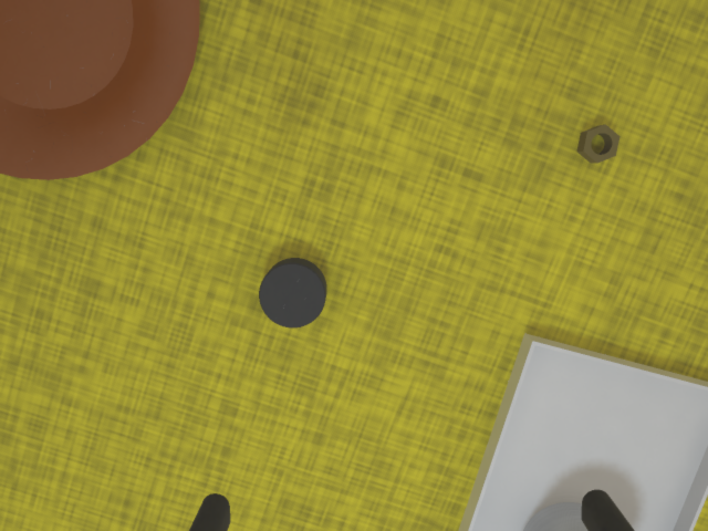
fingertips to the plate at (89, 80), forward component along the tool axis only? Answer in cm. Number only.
18.7
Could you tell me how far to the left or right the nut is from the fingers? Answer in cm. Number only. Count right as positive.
+13.1
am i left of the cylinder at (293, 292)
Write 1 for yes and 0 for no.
0
